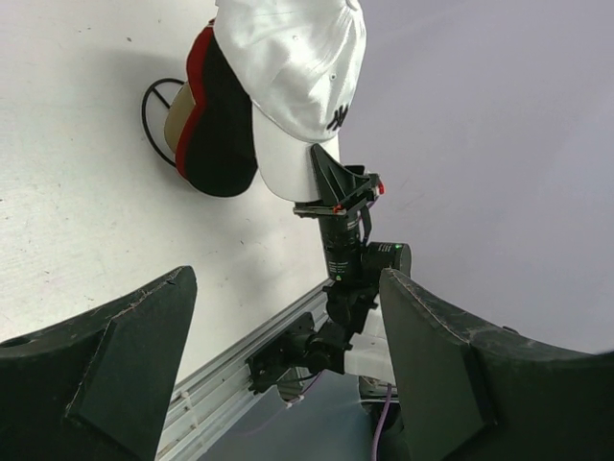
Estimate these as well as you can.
Distance of point x=301, y=281 from the lens? Use centimetres. Reply in plain English. -> 80.2 centimeters or so.
What's the straight distance from point x=54, y=134 over to point x=515, y=66? Use centimetres. Reply in plain English. -> They're about 72.8 centimeters apart.
what is distance of point x=100, y=107 to the camera
Use centimetres. Reply in plain English. -> The depth is 48.0 centimeters.
depth from camera for point x=54, y=134
Use centimetres. Reply in plain English. -> The camera is 43.1 centimeters from point x=54, y=134.
What distance is point x=172, y=251 from the camera at? Use centimetres. Reply in plain English. -> Its depth is about 54.5 centimeters.
Which one is closer up, point x=515, y=66 or point x=93, y=43? Reply in plain English. -> It looks like point x=93, y=43 is nearer.
